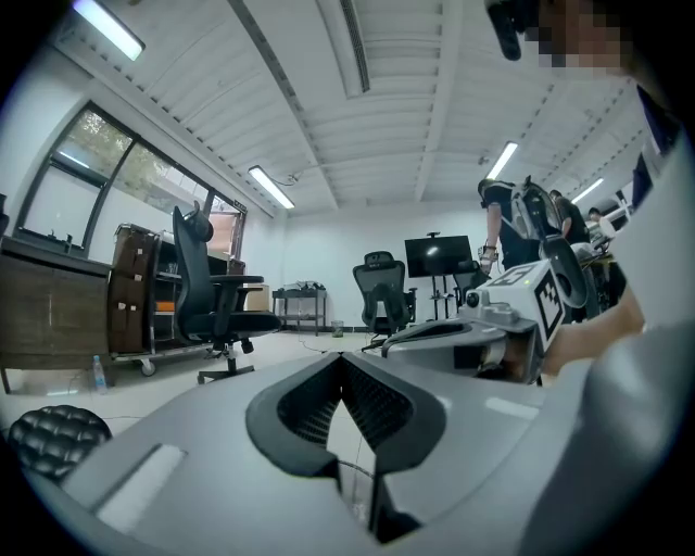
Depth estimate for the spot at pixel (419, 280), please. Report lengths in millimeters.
Roughly 2831 millimeters.
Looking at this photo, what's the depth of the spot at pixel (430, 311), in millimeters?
Roughly 2701 millimeters.
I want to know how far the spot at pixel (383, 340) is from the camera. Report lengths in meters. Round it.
Roughly 1.77 meters.
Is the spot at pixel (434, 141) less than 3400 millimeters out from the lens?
Yes.
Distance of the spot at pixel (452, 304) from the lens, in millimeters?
Roughly 2608 millimeters.
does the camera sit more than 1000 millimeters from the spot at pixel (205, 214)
Yes.
